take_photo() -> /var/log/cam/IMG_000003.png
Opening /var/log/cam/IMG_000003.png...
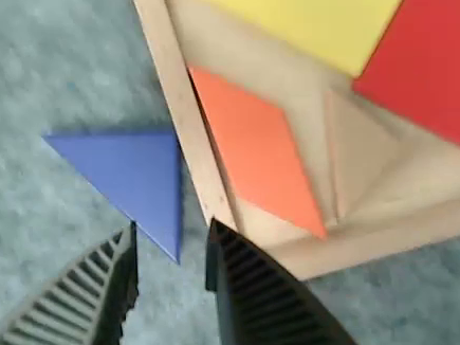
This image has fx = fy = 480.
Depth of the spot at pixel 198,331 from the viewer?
Estimated at 0.187 meters.
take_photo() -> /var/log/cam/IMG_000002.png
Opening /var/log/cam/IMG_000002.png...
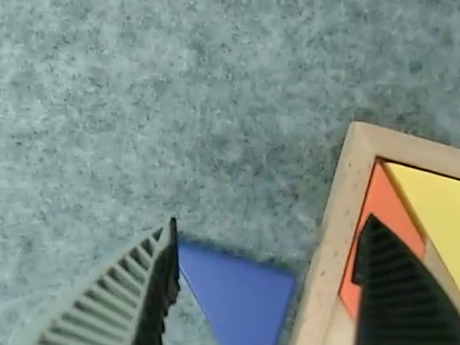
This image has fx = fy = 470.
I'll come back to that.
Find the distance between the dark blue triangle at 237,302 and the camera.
0.164 meters or so.
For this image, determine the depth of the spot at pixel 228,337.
I'd say 0.165 meters.
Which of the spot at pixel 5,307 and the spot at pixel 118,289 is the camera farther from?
The spot at pixel 5,307.
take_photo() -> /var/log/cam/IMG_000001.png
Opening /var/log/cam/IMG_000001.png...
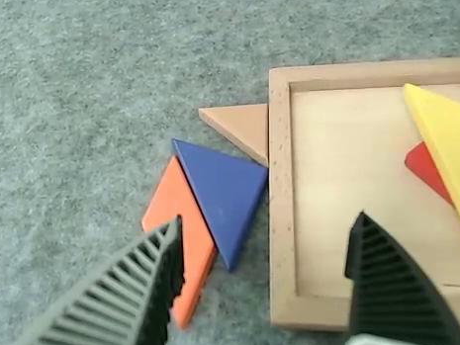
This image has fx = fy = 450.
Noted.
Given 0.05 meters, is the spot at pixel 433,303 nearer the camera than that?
no
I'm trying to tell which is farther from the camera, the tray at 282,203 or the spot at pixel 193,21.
The spot at pixel 193,21 is further.
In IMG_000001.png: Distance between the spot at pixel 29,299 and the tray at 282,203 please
I get 0.114 meters.
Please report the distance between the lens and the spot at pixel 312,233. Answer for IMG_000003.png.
Roughly 0.174 meters.
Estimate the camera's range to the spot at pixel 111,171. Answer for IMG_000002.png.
Approximately 0.162 meters.
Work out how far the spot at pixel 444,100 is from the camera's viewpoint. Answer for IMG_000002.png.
I'd say 0.168 meters.
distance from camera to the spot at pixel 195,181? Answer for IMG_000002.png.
Estimated at 0.164 meters.
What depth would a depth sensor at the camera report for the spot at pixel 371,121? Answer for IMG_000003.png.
Roughly 0.168 meters.
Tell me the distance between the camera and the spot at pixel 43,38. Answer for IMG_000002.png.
0.161 meters or so.
